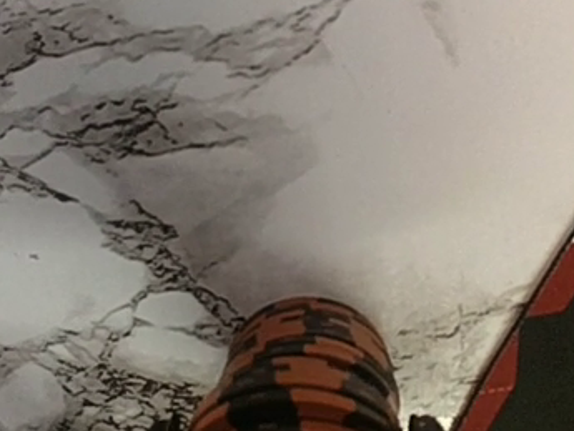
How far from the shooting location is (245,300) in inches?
5.28

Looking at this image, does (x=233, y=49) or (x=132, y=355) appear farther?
(x=132, y=355)

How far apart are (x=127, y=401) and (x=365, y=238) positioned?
7.8 cm

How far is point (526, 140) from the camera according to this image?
121mm

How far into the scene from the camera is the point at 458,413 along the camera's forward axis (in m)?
0.141

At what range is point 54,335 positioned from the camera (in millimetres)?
140

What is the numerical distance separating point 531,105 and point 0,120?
12.7 centimetres

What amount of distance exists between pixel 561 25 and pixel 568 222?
0.047m

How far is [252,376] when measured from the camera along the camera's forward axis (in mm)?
94

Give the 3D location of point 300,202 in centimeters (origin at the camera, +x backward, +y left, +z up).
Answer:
(-12.7, -0.3, 0.3)

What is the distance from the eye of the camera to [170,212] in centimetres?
12.9

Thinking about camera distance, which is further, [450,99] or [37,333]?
[37,333]

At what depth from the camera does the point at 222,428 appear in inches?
3.35

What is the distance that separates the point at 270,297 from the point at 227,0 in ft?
0.226

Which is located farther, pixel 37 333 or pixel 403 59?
pixel 37 333

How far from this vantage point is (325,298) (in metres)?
0.132

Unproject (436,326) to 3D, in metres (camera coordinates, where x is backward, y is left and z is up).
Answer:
(-0.134, -0.037, -0.028)

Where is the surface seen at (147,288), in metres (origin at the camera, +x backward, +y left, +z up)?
(-0.134, 0.034, -0.018)

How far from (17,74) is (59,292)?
5.6cm

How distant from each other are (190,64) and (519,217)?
0.084m

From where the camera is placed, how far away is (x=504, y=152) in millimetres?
122
